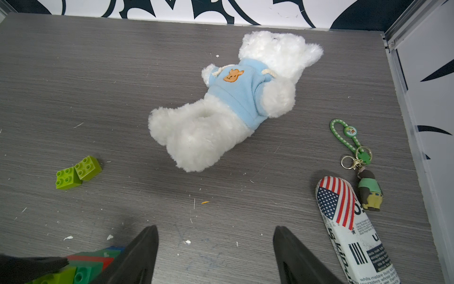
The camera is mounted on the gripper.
Question: Along the approach axis only, how far from the fingertips to the teddy bear located at 228,103, in cm?
Answer: About 18.9 cm.

Question: Along the approach axis only, how far from the fingertips to the carrot located at 93,260, in cm?
Answer: About 5.3 cm.

Question: in gripper frame, up/down to the carrot located at 93,260, in cm?
Answer: 12.4 cm down.

Question: can u tell if the teddy bear located at 228,103 is left or right of gripper
Answer: Right.

Question: For the gripper to line up with the teddy bear located at 228,103, what vertical move in the gripper's own frame is needed, in cm?
Answer: 2.8 cm up.

Question: How far is the carrot located at 93,260 laterally from where the fingertips are, in cm?
Answer: 15.7 cm to the left.

